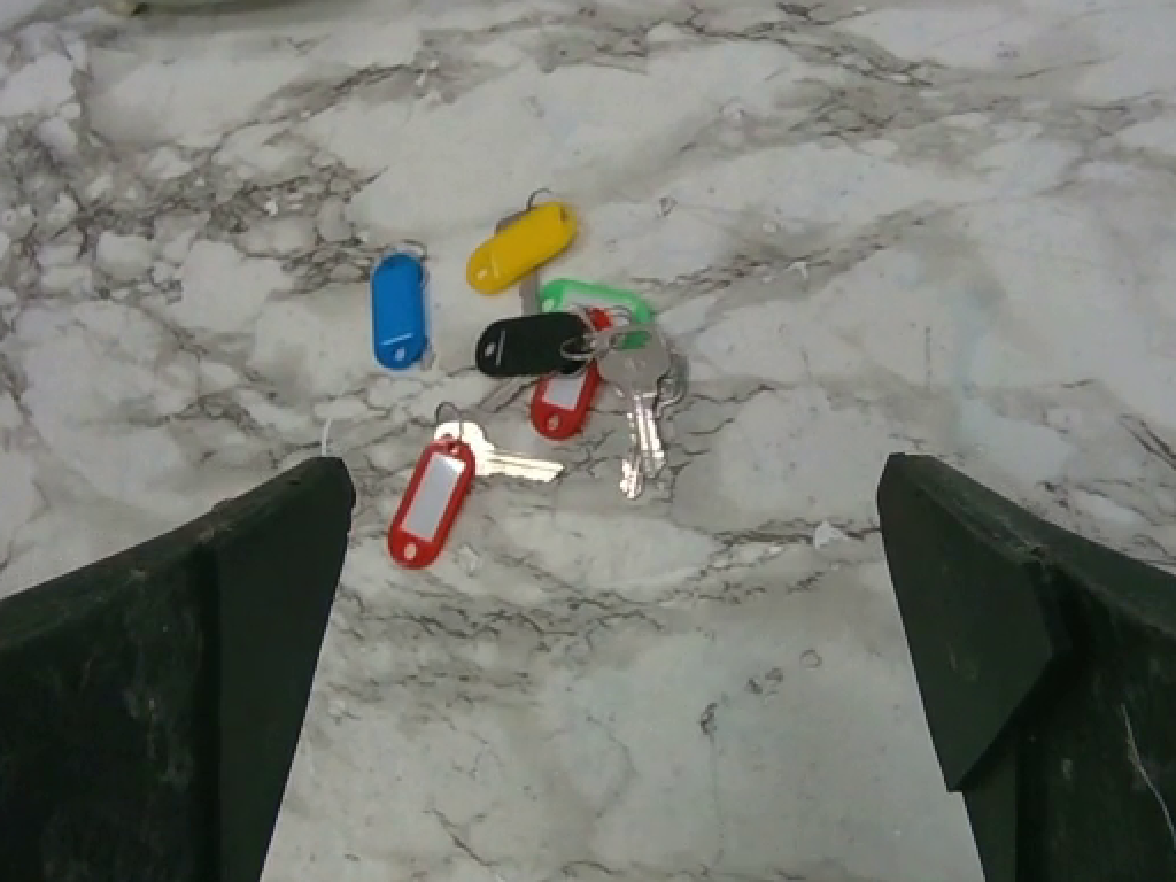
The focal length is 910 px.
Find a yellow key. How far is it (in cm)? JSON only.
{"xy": [540, 233], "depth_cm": 34.0}
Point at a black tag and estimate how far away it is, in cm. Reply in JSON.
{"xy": [524, 345], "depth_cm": 32.5}
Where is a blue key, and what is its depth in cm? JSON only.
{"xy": [398, 288], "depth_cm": 35.4}
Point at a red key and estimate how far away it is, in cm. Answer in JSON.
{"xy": [444, 474], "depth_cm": 32.3}
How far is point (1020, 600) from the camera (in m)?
0.10
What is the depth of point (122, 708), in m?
0.08
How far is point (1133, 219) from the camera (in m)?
0.28
